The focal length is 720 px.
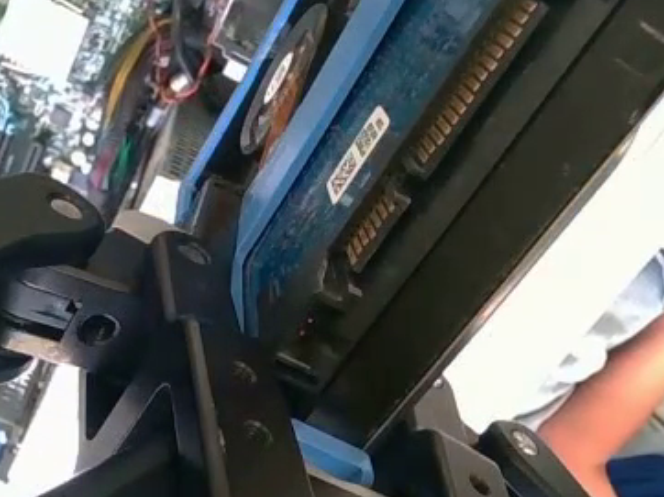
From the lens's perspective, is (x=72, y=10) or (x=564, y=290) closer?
(x=72, y=10)

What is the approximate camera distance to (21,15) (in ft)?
1.349

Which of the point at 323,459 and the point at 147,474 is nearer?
the point at 147,474

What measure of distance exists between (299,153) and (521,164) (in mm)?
41

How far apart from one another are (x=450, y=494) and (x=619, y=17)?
0.059m

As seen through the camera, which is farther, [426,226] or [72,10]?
[72,10]

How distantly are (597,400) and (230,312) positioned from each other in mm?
823

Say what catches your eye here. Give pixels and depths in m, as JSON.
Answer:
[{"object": "disk", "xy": [408, 116], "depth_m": 0.099}]

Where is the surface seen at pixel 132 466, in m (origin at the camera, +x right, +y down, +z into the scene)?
(-0.021, 0.024, 0.075)

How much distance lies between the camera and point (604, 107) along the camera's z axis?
0.088 m

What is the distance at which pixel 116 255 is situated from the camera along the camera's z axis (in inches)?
4.21

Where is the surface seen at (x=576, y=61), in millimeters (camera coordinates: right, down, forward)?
(28, -22, 88)

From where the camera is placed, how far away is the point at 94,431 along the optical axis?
10.0cm

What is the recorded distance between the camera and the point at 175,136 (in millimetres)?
367

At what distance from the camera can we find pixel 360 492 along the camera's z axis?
0.303 feet

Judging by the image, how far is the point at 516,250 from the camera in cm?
9.4

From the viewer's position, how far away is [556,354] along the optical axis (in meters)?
0.605

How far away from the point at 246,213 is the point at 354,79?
0.031 metres
